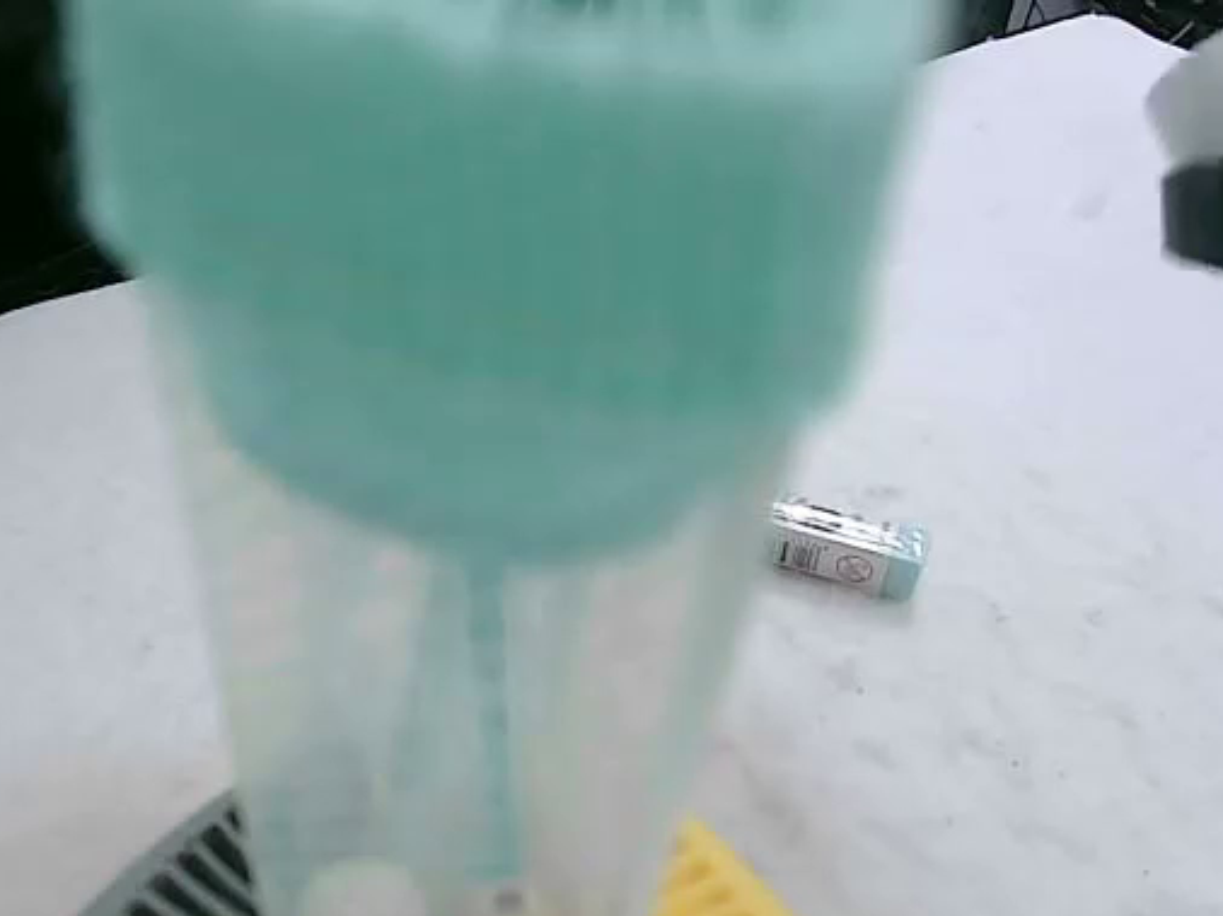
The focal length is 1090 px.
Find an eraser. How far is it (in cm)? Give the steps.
Location: (847, 554)
Edges: (837, 583), (852, 515)
Span in pixels = √((852 - 837)² + (583 - 515)²) = 70 px
True span ≈ 2.0 cm
Depth = focal length · true span / span in pixels = 1090 · 2.0 / 70 = 31.1 cm
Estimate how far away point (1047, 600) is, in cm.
29.8
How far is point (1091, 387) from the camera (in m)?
0.368
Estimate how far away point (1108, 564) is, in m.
0.306
